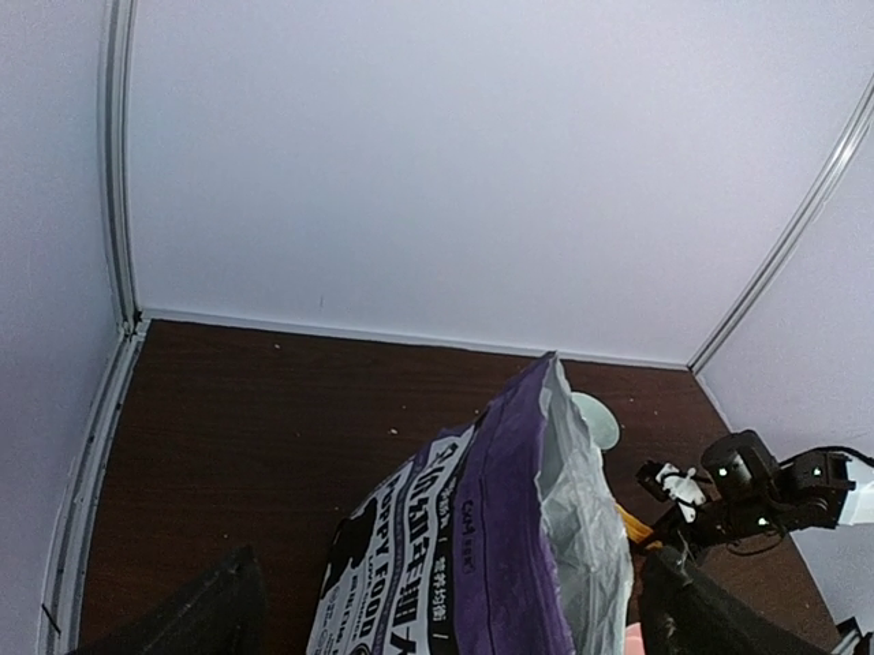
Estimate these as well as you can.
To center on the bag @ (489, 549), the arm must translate right.
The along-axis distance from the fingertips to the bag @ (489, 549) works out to eight centimetres.
